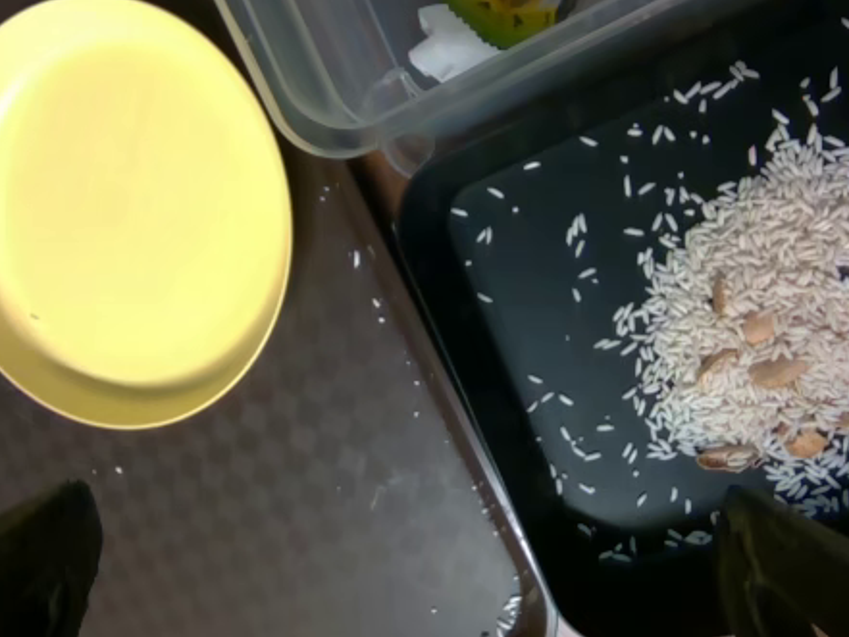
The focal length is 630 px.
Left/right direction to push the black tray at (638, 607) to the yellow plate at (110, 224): left.
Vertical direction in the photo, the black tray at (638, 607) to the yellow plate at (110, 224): up.
